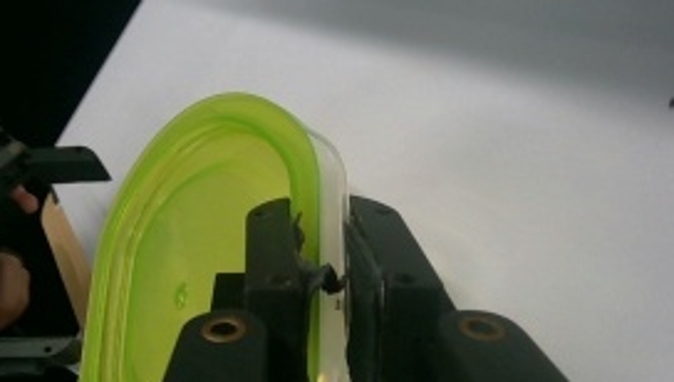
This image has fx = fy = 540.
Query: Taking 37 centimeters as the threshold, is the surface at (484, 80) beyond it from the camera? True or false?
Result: false
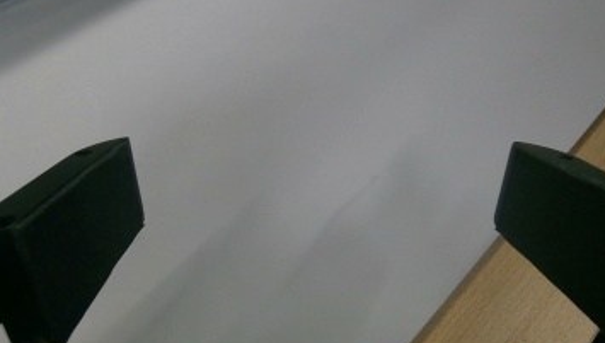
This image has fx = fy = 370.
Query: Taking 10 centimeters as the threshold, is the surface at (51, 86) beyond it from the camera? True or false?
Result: true
